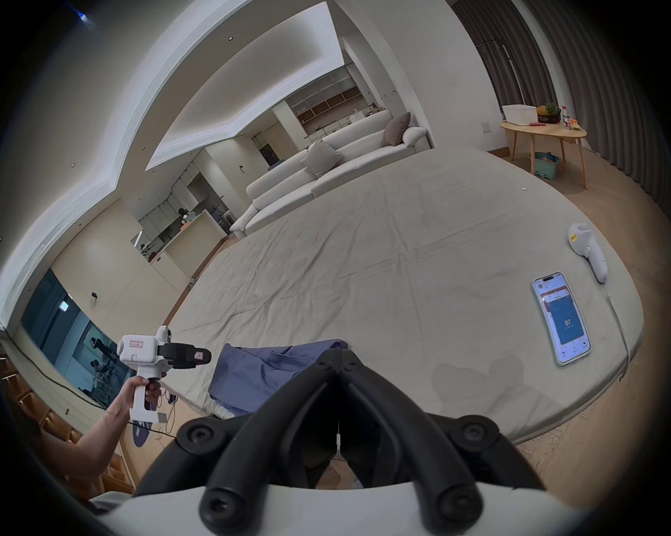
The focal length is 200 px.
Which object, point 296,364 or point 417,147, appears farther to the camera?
point 417,147

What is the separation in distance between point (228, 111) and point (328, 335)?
5.33 metres

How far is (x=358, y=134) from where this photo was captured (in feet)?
6.61

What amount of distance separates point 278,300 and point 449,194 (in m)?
0.60

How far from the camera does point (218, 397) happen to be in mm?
362

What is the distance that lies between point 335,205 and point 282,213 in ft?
5.10

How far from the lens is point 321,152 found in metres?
2.13

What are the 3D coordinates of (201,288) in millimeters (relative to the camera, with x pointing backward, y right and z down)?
(-1092, -860, 131)

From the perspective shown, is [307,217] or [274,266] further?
[307,217]

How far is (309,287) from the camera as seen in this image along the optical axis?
0.53 metres

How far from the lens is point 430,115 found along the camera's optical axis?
1233 mm

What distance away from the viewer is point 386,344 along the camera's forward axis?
0.31 meters

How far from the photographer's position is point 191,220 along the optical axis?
378.1 centimetres

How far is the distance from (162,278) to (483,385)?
163.31 inches

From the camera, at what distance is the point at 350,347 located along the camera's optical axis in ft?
1.12

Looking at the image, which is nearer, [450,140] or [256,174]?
[450,140]

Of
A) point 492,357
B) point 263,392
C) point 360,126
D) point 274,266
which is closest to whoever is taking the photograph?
point 492,357

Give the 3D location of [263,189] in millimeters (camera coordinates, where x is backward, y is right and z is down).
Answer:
(-2662, -1058, -1166)

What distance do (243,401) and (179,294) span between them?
3.78 metres

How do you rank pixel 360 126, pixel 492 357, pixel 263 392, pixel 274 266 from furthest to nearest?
pixel 360 126
pixel 274 266
pixel 263 392
pixel 492 357

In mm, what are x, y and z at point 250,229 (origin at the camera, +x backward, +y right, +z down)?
(-2457, -1120, -518)

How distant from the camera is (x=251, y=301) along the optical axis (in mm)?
629

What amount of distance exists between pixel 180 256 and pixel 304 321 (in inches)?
167.01
